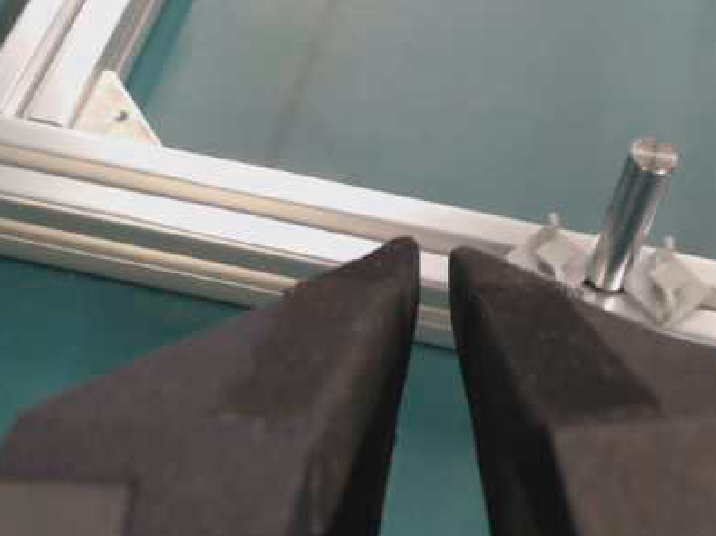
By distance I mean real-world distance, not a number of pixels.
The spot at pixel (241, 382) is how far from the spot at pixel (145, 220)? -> ~0.243 m
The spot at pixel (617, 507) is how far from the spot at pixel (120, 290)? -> ~0.284 m
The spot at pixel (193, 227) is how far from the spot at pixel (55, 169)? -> ~0.048 m
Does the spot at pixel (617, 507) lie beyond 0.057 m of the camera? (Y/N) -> Y
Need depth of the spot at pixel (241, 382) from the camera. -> ~0.091 m
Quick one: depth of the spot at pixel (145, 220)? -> ~0.328 m
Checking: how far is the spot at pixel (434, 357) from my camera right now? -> ~0.337 m
